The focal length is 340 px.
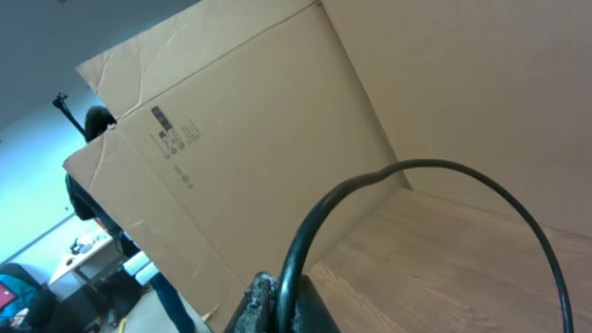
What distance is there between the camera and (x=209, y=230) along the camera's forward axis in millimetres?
950

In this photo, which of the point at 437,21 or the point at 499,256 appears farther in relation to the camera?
the point at 499,256

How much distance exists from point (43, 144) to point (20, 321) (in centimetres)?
183.2

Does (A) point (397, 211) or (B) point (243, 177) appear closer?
(B) point (243, 177)

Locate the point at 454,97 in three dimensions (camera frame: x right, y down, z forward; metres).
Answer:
(0.344, -0.151, 0.748)

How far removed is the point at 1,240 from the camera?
3.341 meters

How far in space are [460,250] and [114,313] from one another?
3.754m

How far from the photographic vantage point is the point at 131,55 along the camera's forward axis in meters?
0.831

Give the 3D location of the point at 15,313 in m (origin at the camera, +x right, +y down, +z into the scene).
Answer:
(-2.042, 1.071, 2.439)

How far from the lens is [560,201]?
2.253 feet

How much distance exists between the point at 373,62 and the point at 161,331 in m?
2.911

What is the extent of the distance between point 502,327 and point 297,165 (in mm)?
630

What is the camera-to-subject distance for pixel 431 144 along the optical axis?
36.16 inches

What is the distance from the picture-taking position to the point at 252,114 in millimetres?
965

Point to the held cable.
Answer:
[421,163]

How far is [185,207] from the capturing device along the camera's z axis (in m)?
0.917

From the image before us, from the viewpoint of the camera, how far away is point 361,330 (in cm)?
79.2

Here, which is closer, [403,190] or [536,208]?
[536,208]
